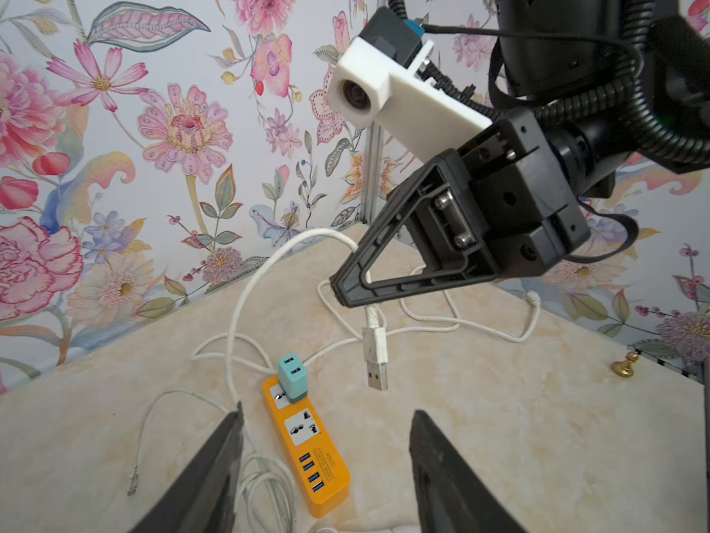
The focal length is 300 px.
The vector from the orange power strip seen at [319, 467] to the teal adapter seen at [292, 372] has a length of 10.1 centimeters.
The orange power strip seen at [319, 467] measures 5.2 centimeters across.
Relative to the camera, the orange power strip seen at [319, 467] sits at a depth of 33.1 centimeters.
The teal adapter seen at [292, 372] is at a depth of 37.9 centimeters.
